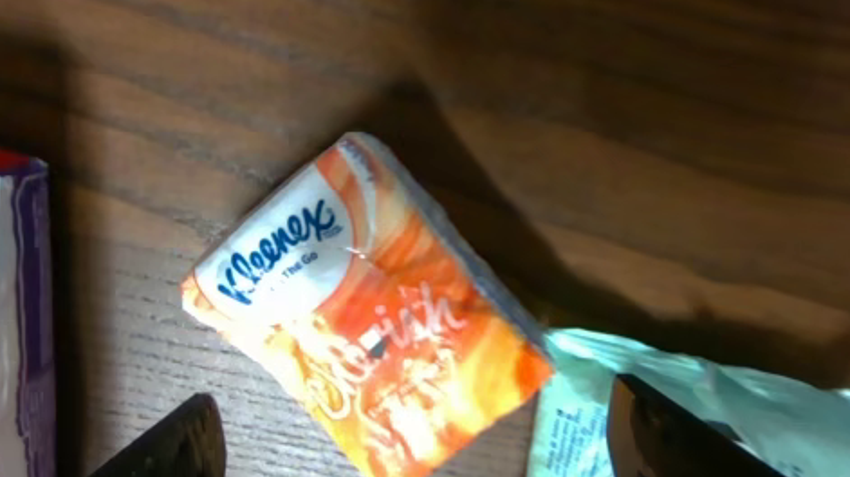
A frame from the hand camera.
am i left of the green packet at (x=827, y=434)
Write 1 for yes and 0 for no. 1
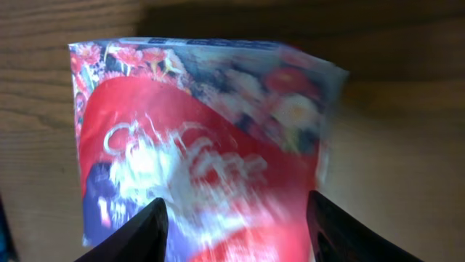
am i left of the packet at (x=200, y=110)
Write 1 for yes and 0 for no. 0
